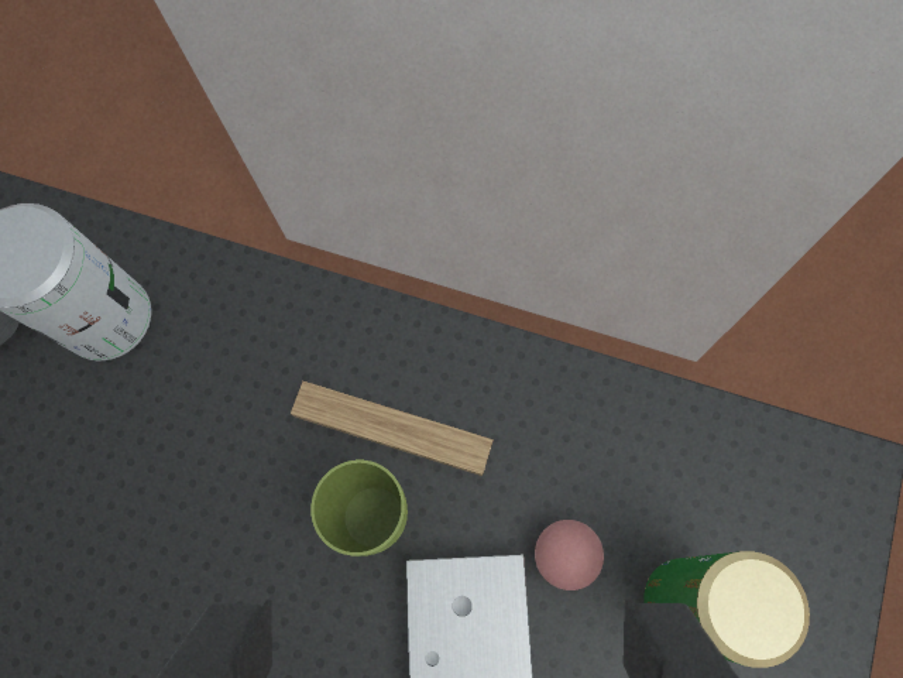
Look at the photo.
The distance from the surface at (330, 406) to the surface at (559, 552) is 18 cm.
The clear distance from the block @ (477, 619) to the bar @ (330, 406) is 5 cm.
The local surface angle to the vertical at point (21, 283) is 90 deg.
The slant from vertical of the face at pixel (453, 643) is 90 deg.
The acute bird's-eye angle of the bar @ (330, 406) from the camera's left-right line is 18 deg.
